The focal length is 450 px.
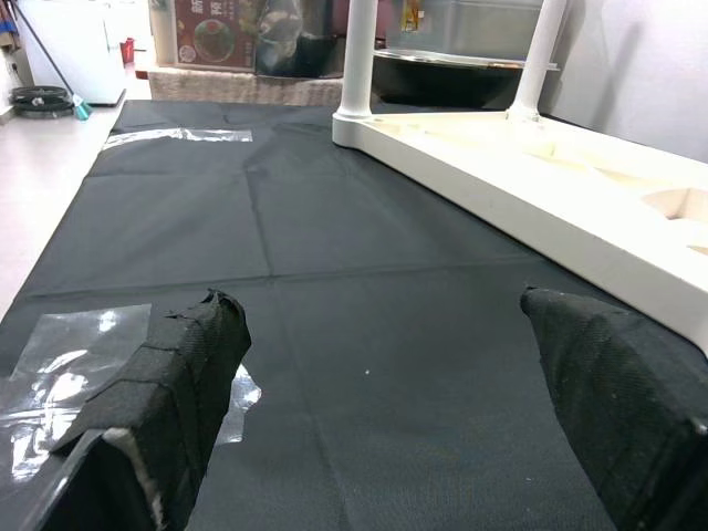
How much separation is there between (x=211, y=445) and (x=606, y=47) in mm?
1034

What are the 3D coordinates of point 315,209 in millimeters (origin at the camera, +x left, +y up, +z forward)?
(41, 53, 408)

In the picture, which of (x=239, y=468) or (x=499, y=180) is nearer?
(x=239, y=468)

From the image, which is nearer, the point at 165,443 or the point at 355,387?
the point at 165,443

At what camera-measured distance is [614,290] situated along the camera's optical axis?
1.082 feet

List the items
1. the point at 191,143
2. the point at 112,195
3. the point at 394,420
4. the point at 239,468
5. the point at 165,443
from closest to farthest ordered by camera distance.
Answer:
the point at 165,443 < the point at 239,468 < the point at 394,420 < the point at 112,195 < the point at 191,143

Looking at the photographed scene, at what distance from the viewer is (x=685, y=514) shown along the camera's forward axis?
6.3 centimetres

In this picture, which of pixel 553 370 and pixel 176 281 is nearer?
pixel 553 370

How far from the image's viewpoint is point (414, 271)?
33.0 centimetres

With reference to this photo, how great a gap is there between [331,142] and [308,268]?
0.324m

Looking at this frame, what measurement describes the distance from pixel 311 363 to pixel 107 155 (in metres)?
0.392

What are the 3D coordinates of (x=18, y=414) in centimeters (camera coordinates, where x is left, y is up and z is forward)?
(14.8, -6.3, 19.5)

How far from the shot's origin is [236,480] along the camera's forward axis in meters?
0.177

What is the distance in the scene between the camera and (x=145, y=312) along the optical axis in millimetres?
262

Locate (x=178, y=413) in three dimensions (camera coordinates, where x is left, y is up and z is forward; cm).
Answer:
(2.9, -2.3, 7.1)

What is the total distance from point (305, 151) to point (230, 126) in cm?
14.3

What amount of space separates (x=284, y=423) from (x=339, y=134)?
45.6 centimetres

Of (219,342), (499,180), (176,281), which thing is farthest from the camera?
(499,180)

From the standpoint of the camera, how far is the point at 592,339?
8.1cm

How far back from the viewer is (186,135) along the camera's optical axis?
57.1 cm

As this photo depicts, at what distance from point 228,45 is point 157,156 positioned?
0.727 m

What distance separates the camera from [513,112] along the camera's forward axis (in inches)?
30.42

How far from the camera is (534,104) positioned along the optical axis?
77.1 centimetres
